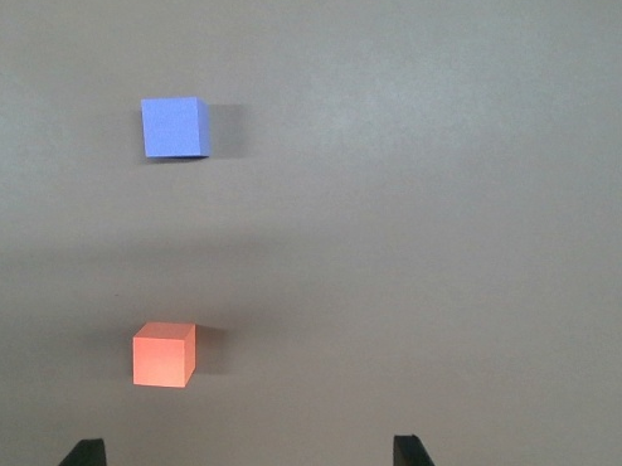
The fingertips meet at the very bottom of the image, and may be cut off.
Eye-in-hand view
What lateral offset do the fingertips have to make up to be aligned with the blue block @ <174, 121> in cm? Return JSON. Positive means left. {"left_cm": 10.0}
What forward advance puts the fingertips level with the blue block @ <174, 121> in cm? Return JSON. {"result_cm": 37.6}
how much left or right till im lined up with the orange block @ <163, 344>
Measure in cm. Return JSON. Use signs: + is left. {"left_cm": 12.5}
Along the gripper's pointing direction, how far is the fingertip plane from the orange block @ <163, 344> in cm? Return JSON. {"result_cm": 40.2}
